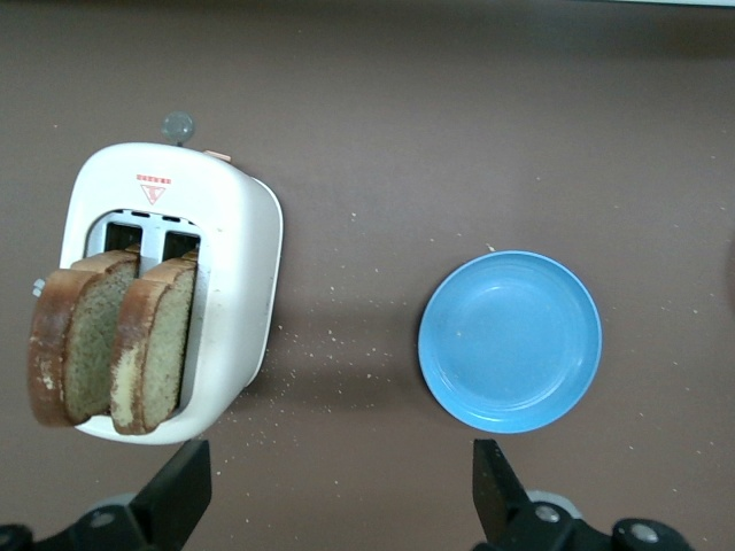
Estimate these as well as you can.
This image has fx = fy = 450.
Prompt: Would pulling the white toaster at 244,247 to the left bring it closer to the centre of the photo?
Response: no

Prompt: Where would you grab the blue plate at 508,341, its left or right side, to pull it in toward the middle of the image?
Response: left

